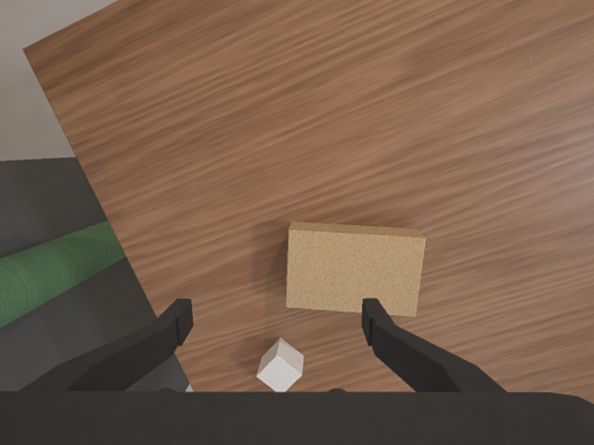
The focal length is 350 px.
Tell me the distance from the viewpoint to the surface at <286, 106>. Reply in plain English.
11.0 inches.
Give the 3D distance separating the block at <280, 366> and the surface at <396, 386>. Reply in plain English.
About 4.6 inches apart.
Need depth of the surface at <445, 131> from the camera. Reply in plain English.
Somewhere near 10.8 inches.
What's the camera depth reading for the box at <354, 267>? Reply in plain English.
That's 10.8 inches.
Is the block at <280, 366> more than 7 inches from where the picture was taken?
yes
